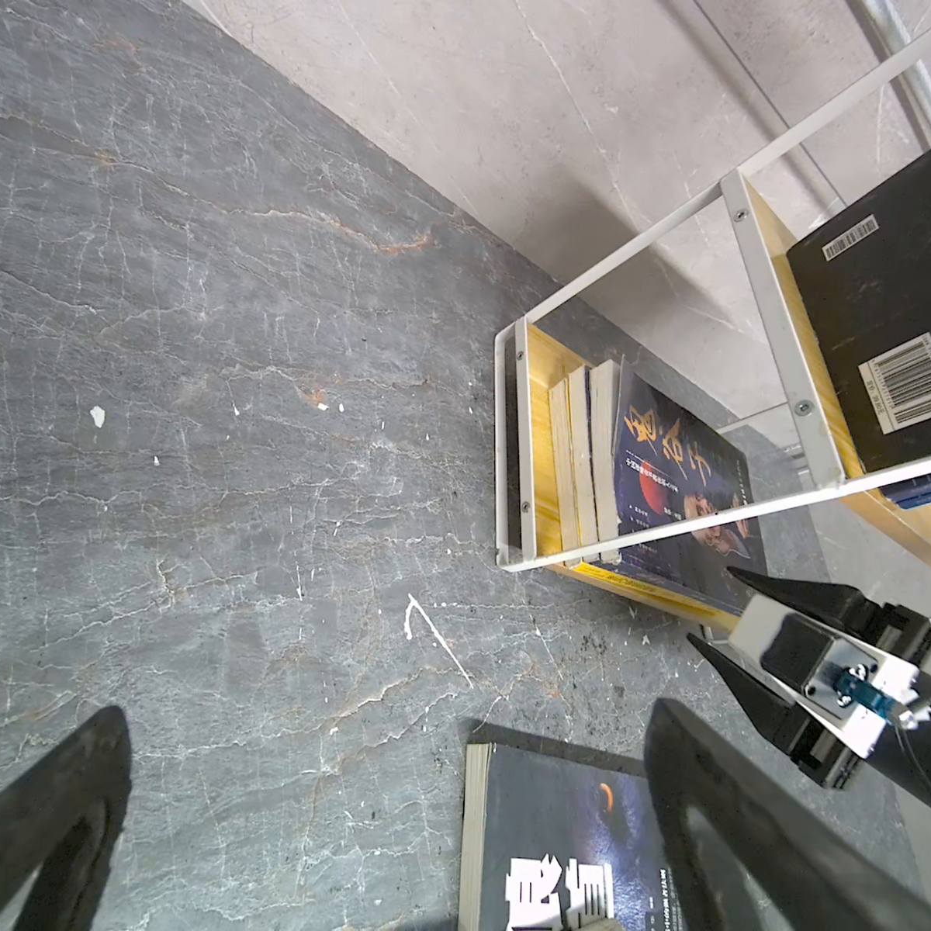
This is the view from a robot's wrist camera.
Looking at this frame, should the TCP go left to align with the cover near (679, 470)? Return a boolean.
false
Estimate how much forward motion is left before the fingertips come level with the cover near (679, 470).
Something like 0.281 m.
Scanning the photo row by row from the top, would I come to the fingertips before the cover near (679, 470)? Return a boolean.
False.
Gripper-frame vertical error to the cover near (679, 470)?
Shift 0.105 m down.
